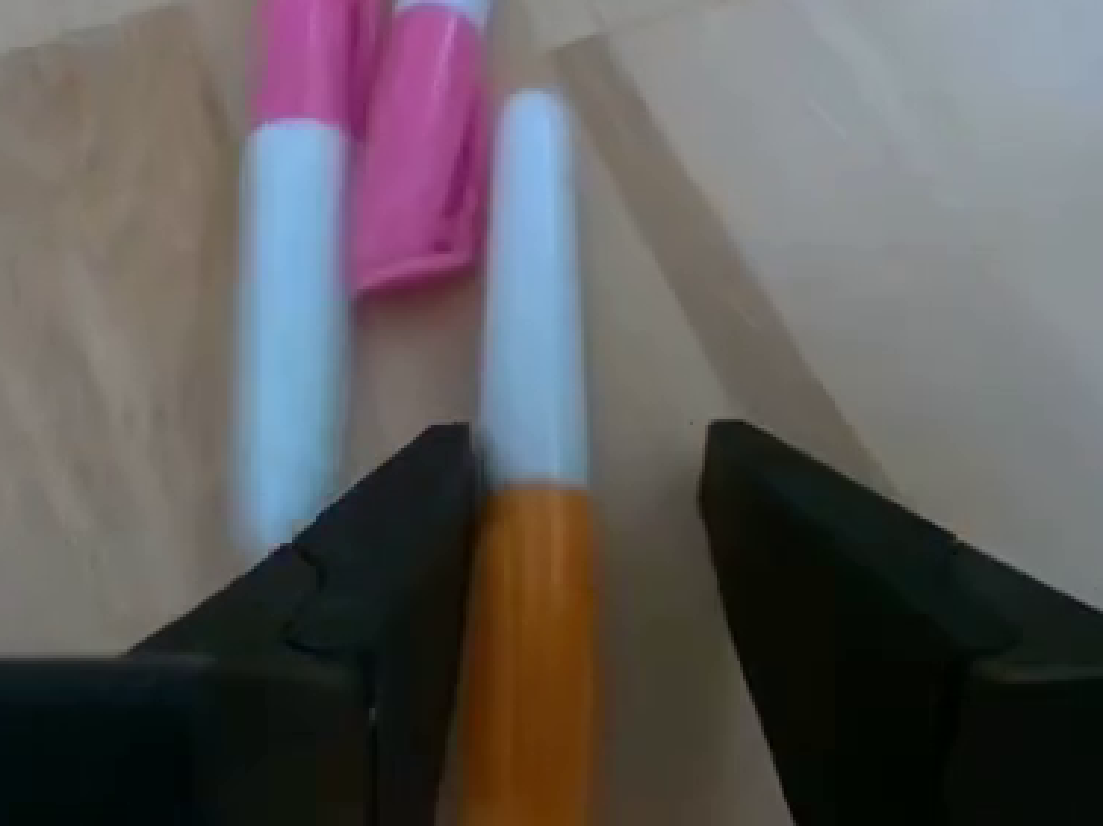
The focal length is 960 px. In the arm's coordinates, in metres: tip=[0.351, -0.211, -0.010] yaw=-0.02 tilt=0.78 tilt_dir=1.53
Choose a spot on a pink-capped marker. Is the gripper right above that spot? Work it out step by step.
Pink-capped marker: at (423, 163)
Going straight down, the gripper lands at: (598, 470)
Offset right in the image ≈ -0.021 m
Offset up in the image ≈ 0.035 m
Image right, in the arm's axes = (cos(yaw), sin(yaw)) = (cos(-0.02), sin(-0.02)) = (1.000, -0.020)
Image up, in the arm's axes = (-sin(yaw), cos(yaw)) = (0.020, 1.000)
Move = offset right × image right + offset up × image up = -0.021 × (1.000, -0.020) + 0.035 × (0.020, 1.000) = (-0.020, 0.035) m
Target = tip + move = (0.351, -0.211) + (-0.020, 0.035) = (0.331, -0.176) m
Distance to move = √((-0.020)² + 0.035²) = 0.040 m
Lined up (within 0.02 m)? 0.040 ≥ 0.02, so no
